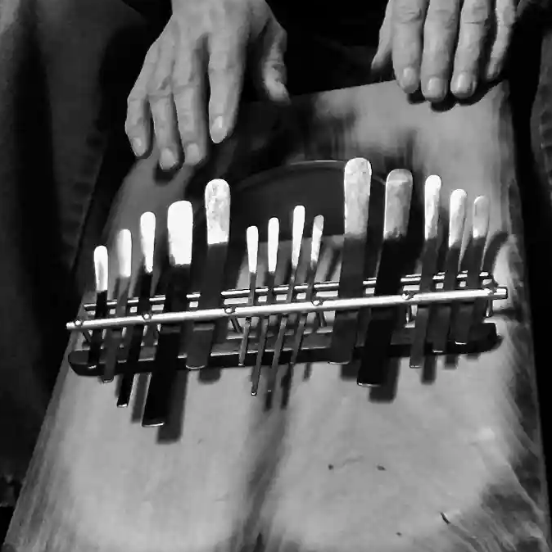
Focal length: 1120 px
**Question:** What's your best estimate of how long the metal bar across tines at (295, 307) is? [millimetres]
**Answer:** 295 mm.

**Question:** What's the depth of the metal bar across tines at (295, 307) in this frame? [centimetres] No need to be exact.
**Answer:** 76 cm.

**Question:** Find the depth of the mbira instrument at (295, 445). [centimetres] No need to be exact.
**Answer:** 73 cm.

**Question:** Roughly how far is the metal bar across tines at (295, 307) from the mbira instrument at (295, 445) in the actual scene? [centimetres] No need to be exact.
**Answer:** 9 cm.

